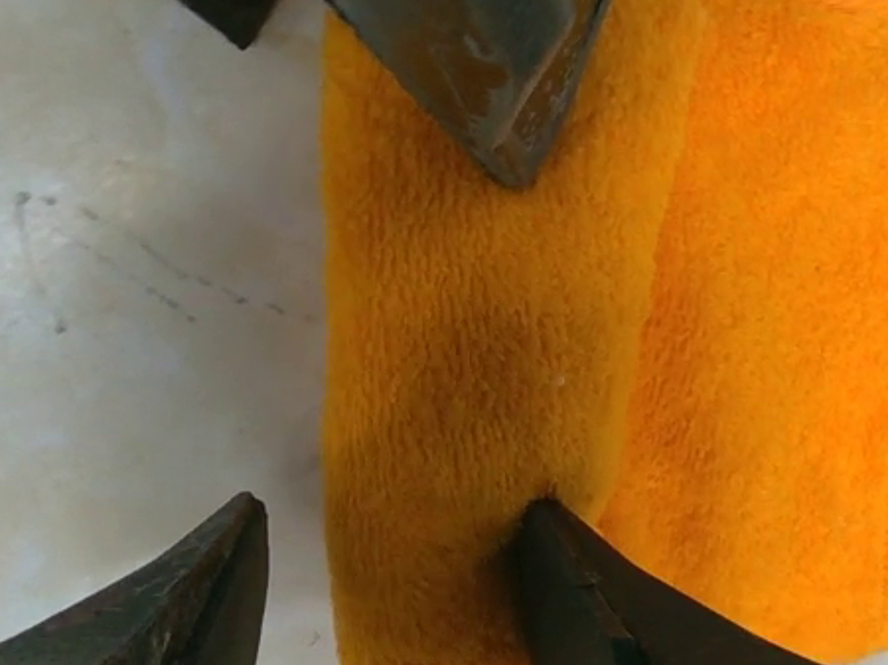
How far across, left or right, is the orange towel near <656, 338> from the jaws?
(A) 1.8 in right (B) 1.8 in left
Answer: (A)
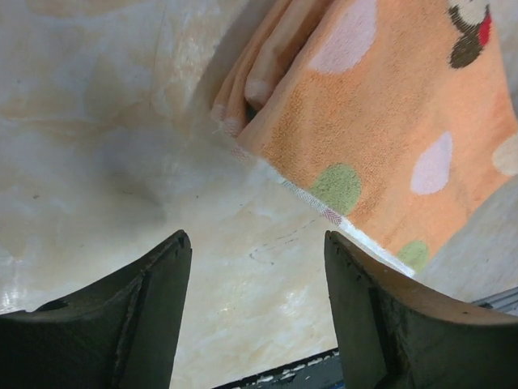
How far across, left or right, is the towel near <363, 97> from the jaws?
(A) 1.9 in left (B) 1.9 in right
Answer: (B)
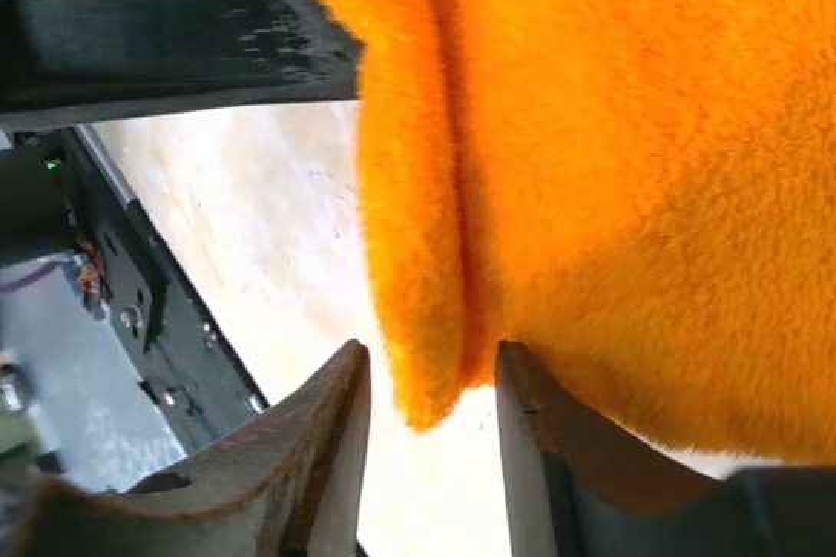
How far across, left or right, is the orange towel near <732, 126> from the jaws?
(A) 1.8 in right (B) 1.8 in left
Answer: (A)
